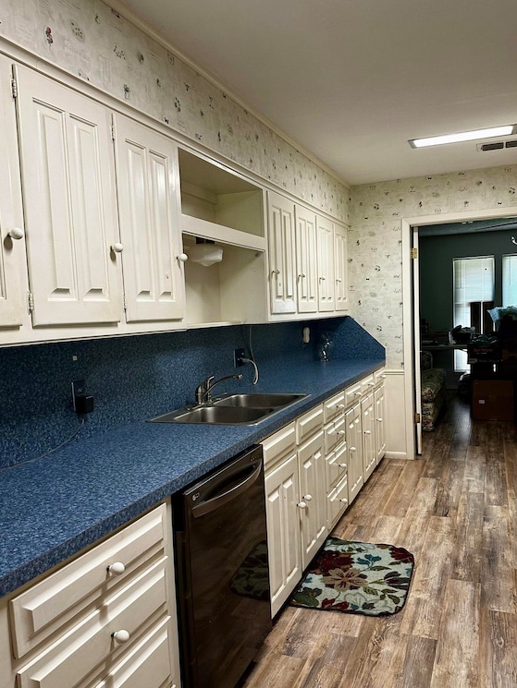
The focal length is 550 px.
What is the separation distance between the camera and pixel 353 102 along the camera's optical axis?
10.1 ft

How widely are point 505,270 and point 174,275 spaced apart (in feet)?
26.0

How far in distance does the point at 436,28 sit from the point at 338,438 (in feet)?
7.35

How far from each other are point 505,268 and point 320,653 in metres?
7.96

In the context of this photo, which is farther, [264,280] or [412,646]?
[264,280]

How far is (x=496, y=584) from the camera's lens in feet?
9.03

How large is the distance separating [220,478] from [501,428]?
5.17m

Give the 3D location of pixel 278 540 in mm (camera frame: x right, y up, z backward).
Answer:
(91, -879, -2435)

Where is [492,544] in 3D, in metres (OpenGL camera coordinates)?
(1.38, -1.18, -3.21)

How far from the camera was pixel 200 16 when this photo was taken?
216 cm

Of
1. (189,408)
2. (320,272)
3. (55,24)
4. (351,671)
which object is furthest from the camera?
(320,272)

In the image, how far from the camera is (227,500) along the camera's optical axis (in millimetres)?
1893

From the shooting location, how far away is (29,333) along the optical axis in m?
1.57

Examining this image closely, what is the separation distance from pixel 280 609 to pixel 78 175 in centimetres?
205

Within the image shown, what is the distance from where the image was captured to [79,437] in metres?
2.13

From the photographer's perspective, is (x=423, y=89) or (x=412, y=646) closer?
(x=412, y=646)

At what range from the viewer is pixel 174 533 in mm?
1654

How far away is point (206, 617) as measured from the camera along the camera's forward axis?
5.74 ft

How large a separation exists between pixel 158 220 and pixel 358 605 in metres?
1.98

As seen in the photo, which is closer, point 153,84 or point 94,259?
point 94,259

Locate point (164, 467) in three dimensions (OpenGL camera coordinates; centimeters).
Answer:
(-30, -39, -174)

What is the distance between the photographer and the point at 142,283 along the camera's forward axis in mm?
2075

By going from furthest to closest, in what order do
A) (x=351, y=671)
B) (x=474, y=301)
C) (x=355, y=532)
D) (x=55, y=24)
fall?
1. (x=474, y=301)
2. (x=355, y=532)
3. (x=351, y=671)
4. (x=55, y=24)
